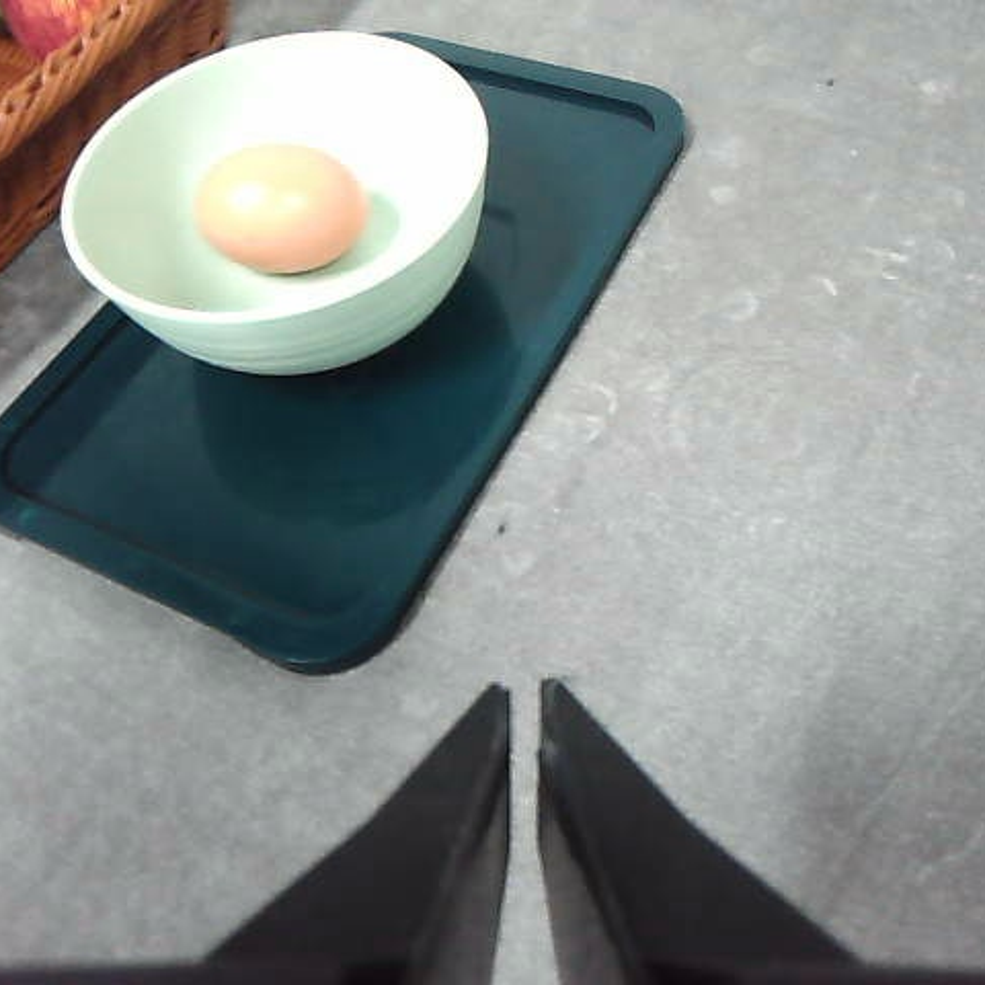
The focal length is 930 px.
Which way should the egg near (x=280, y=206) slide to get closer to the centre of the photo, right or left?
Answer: right
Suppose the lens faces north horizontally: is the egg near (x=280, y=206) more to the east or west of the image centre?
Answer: west
